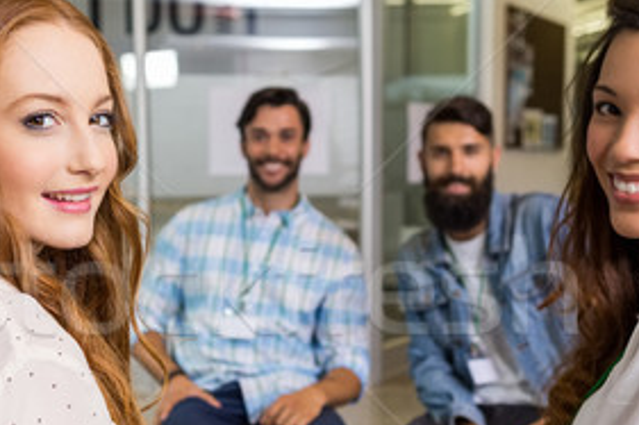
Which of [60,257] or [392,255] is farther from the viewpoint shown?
[392,255]

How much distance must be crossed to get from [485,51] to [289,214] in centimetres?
227

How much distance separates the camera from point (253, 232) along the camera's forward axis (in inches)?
83.3

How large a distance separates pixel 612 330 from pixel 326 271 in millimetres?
1049

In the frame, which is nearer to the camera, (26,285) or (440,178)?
(26,285)

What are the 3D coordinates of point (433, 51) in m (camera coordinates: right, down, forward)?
(0.54, -0.77, 4.22)

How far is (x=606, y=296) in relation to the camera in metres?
1.06

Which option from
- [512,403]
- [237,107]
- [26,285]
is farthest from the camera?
[237,107]

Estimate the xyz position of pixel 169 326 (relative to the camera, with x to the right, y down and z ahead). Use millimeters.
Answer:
(-363, 274, 2016)

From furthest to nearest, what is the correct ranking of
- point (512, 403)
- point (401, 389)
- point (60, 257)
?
1. point (401, 389)
2. point (512, 403)
3. point (60, 257)

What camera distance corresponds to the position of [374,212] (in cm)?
411

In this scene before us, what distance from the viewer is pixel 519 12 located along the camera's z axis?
444 cm

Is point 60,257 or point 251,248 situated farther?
point 251,248

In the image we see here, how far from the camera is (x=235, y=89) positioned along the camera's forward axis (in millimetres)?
4024

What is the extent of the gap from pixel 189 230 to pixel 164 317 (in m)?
0.24

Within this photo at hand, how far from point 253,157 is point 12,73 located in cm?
143

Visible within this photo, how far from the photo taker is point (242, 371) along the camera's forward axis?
1.87m

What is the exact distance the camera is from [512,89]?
4637mm

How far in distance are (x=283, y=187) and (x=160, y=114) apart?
1.93m

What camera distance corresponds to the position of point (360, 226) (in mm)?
4111

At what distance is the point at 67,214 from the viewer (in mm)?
761

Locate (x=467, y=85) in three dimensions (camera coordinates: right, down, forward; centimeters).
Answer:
(69, -59, 416)

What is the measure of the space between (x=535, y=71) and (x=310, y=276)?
3.13 metres
